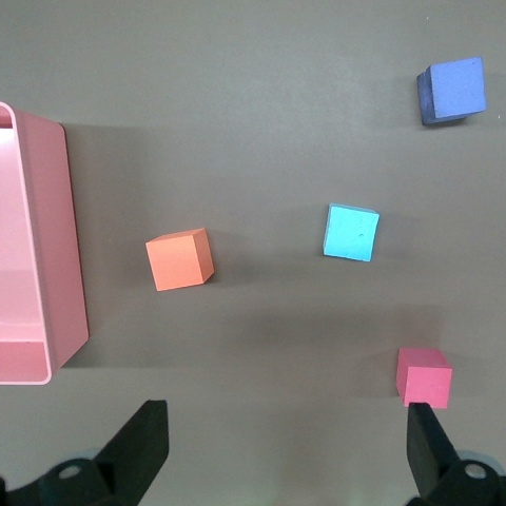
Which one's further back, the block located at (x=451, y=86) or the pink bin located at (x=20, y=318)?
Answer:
The pink bin
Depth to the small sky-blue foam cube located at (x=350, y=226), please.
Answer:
Approximately 49.2 centimetres
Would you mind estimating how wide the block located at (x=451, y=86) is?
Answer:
Approximately 7.3 centimetres
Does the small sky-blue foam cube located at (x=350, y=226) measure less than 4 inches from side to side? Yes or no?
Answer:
Yes
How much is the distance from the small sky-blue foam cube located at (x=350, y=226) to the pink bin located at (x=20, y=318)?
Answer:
Approximately 48.4 centimetres
